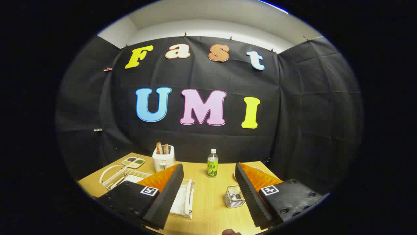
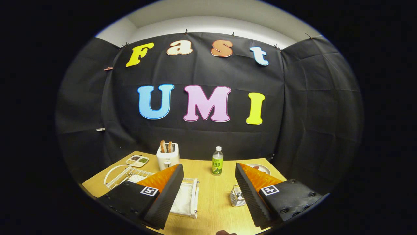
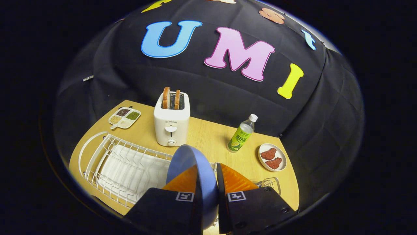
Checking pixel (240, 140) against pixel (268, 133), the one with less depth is pixel (240, 140).
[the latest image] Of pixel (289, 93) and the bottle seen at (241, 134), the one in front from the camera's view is the bottle seen at (241, 134).
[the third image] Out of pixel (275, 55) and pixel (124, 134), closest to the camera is pixel (124, 134).
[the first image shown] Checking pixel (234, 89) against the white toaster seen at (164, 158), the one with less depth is the white toaster seen at (164, 158).
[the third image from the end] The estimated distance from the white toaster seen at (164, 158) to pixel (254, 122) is 75.9 centimetres.
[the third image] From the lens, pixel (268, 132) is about 81.7 centimetres away.
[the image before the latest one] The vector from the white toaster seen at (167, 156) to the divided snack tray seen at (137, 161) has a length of 32.0 centimetres.
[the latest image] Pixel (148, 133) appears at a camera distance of 38.7 centimetres.
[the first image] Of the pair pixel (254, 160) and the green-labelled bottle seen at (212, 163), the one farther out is pixel (254, 160).
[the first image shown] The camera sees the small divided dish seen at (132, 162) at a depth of 54.0 centimetres.
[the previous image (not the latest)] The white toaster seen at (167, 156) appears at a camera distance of 47.4 centimetres.
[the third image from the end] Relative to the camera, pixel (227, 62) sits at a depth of 78.5 centimetres.
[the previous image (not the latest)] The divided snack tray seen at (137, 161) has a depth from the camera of 55.2 centimetres.
